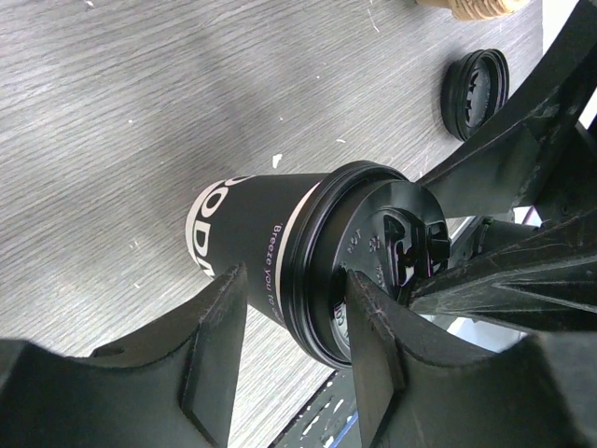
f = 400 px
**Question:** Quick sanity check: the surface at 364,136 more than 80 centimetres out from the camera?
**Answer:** No.

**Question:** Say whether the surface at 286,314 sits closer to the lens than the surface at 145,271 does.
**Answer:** Yes.

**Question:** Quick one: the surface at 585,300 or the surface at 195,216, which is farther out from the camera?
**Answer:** The surface at 195,216.

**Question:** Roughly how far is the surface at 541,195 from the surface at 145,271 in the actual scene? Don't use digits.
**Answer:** Twenty-one centimetres.

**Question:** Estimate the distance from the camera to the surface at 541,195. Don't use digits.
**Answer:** Twenty centimetres.

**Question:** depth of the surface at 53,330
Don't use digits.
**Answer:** Nineteen centimetres.

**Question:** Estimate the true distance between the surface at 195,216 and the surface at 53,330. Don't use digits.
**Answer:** Nine centimetres.

